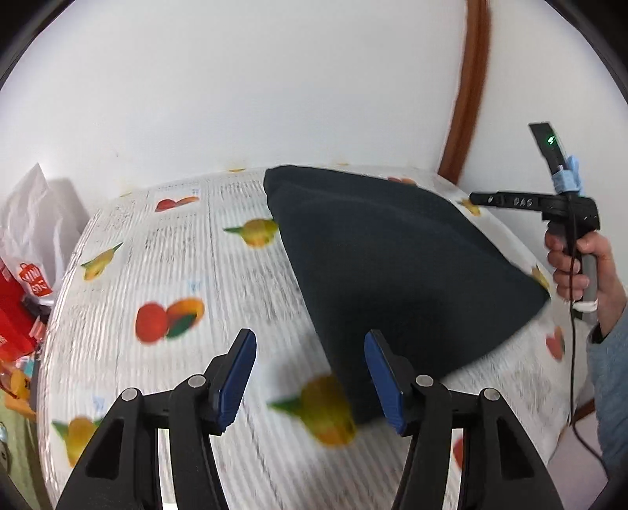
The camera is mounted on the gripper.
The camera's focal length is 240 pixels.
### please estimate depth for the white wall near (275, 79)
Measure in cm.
Its depth is about 35.8 cm.

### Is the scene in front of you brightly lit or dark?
The scene is brightly lit.

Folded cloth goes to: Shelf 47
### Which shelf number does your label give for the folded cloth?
Shelf 47

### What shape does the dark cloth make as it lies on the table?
It makes a rough triangle with rounded corners.

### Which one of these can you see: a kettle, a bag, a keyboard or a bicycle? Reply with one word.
Bag

